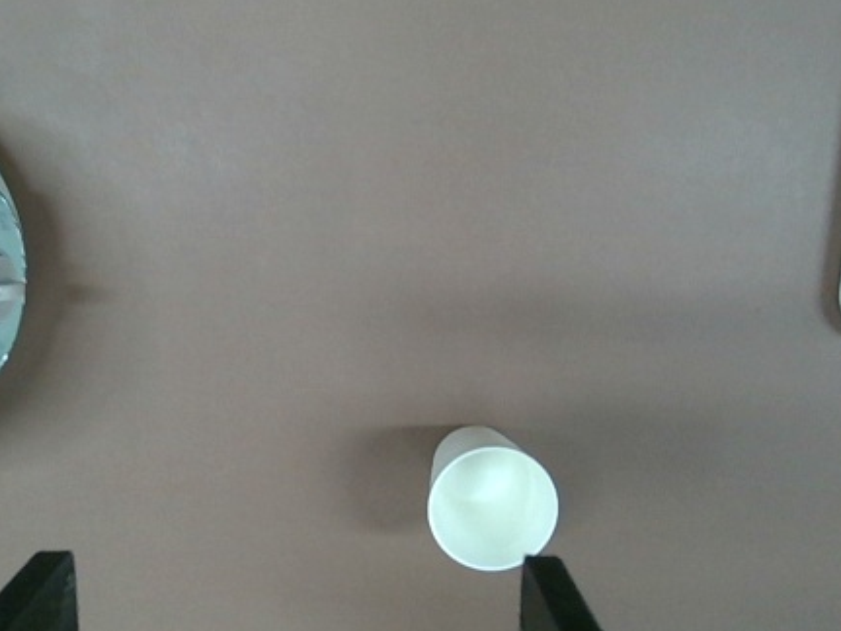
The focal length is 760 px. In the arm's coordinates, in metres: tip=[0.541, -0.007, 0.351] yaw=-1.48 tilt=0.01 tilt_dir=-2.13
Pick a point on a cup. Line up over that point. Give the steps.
Cup: pixel (477, 477)
Where the gripper would land: (328, 352)
Offset right in the image ≈ 0.101 m
Offset up in the image ≈ -0.090 m
Image right, in the arm's axes = (cos(yaw), sin(yaw)) = (cos(-1.48), sin(-1.48)) = (0.091, -0.996)
Image up, in the arm's axes = (-sin(yaw), cos(yaw)) = (0.996, 0.091)
Move = offset right × image right + offset up × image up = 0.101 × (0.091, -0.996) + (-0.090) × (0.996, 0.091) = (-0.080, -0.109) m
Target = tip + move = (0.541, -0.007) + (-0.080, -0.109) = (0.461, -0.116) m
Distance to move = √((-0.080)² + (-0.109)²) = 0.135 m
Lined up before the move (within 0.02 m)? 0.135 ≥ 0.02, so no
